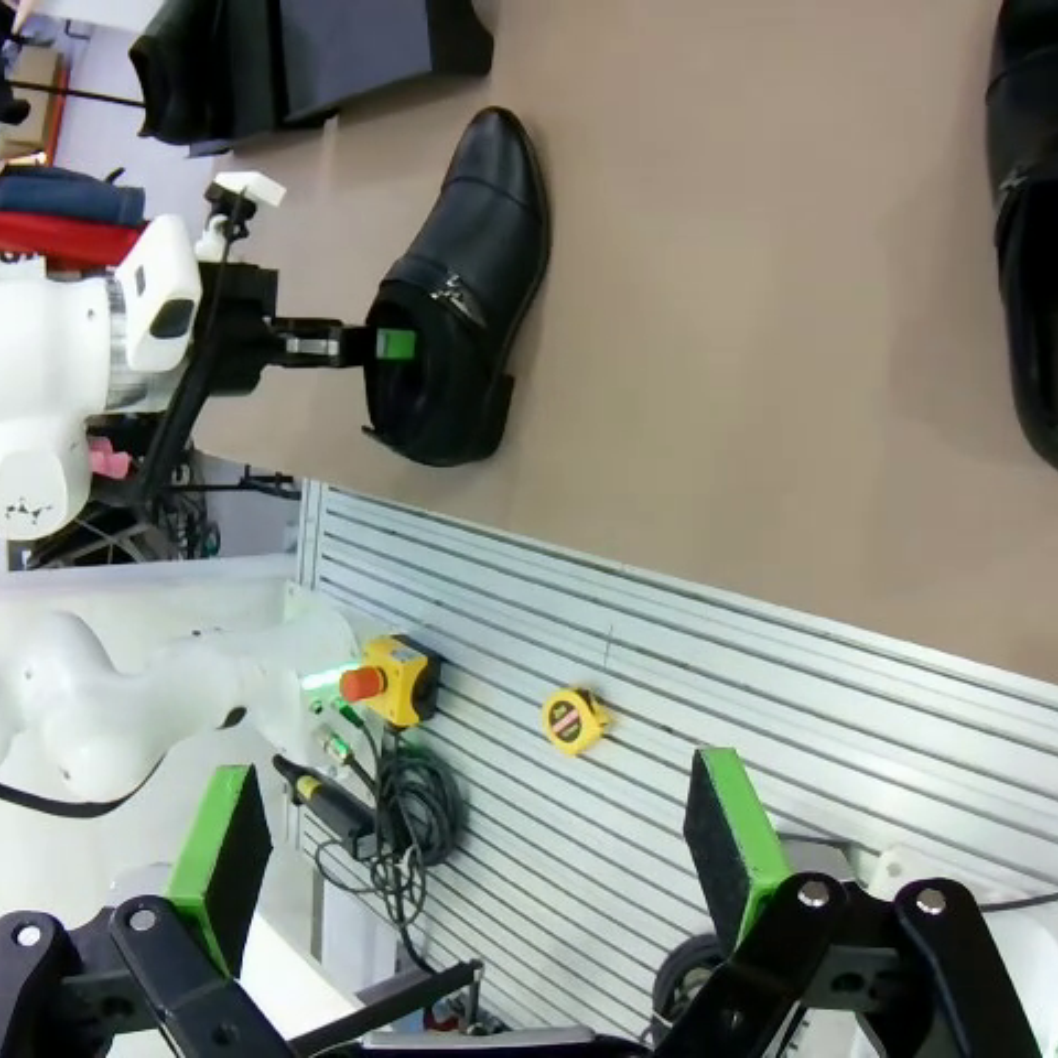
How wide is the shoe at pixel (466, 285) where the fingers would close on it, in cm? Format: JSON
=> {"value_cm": 10.2}
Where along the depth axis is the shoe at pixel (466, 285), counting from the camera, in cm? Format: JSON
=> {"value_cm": 52.9}
